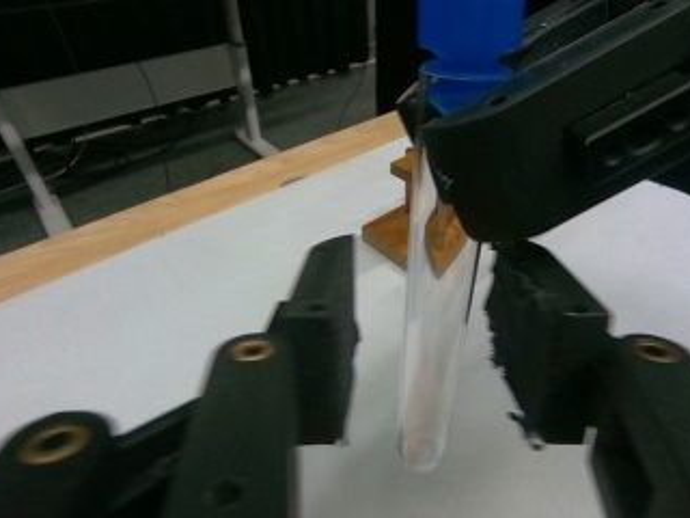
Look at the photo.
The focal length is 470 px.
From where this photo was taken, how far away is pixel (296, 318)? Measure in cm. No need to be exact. That's 8 cm.
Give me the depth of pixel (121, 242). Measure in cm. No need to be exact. Somewhere near 45 cm.
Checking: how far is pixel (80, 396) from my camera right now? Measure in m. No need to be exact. It's 0.29 m away.
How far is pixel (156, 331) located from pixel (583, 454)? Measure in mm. Around 277 mm, point to point.
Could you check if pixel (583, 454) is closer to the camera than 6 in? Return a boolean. False
